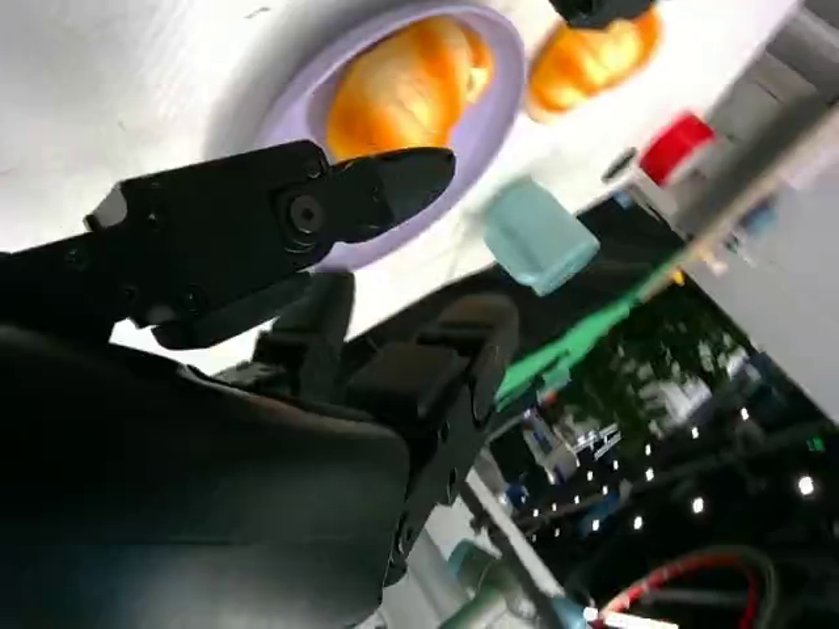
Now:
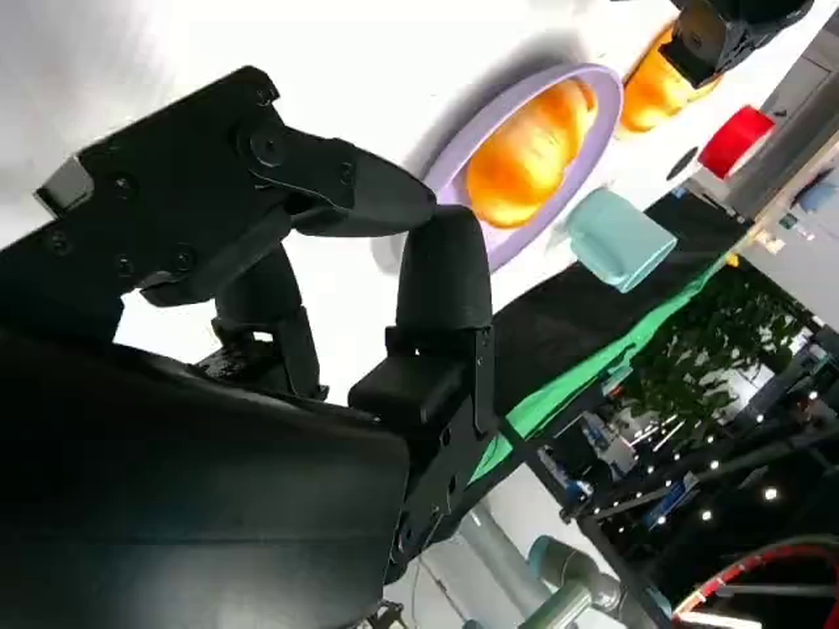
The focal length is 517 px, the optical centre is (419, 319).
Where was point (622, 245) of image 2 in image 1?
[538, 241]
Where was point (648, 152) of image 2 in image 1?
[572, 141]
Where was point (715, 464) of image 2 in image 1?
[650, 474]
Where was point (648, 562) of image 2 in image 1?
[578, 565]
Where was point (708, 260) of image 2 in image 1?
[644, 271]
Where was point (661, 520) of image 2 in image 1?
[595, 525]
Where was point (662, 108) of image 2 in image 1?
[579, 84]
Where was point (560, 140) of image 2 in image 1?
[434, 93]
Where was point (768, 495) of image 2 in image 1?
[695, 506]
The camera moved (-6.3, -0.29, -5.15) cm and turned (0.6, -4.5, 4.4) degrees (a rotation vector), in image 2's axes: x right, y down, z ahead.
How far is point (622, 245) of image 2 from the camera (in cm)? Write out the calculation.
In image 1: (538, 241)
Lens distortion: small
Without the rotation = (538, 241) rotated by (-0.6, 4.5, -4.4) degrees = (575, 234)
Shift in x = 575 - 622 = -47 px
Pixels from centre = 575 - 419 = 156 px
Depth = (focal length · move right - pixels from centre · move ahead) / shift = (517 · (-6.3) - 156 · (-5.15)) / (-47) = (-3257.1 - (-803.4)) / (-47) = -2453.7 / (-47) = 52.2 cm
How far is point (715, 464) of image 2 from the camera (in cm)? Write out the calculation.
In image 1: (650, 474)
Lens distortion: small
Without the rotation = (650, 474) rotated by (-0.6, 4.5, -4.4) degrees = (714, 466)
Shift in y = 466 - 464 = 2 px, too small to triangulate
Depth ≈ 498.9 cm
